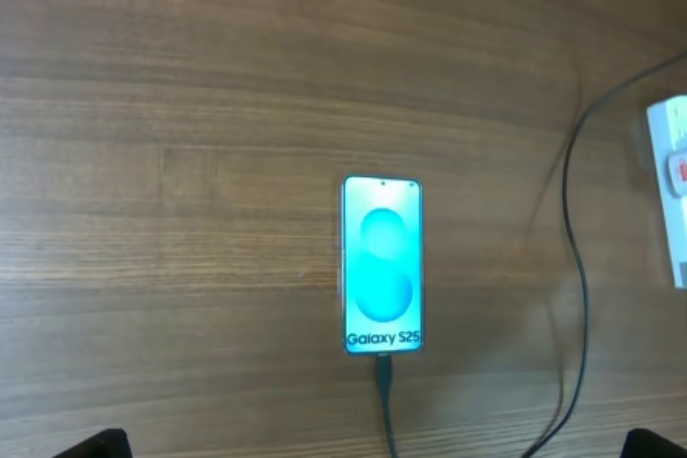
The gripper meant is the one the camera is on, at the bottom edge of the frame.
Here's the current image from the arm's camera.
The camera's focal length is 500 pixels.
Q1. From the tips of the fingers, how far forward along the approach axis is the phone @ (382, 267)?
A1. 12.2 inches

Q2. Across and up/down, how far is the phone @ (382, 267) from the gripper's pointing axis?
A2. 0.1 inches to the right, 4.1 inches down

